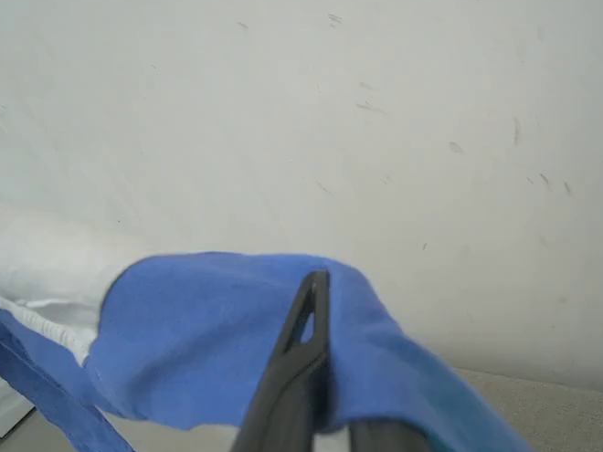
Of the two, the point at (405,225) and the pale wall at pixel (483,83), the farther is the point at (405,225).
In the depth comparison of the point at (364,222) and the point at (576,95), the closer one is the point at (576,95).
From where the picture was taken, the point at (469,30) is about 390 mm away.
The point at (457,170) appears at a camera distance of 480 mm.
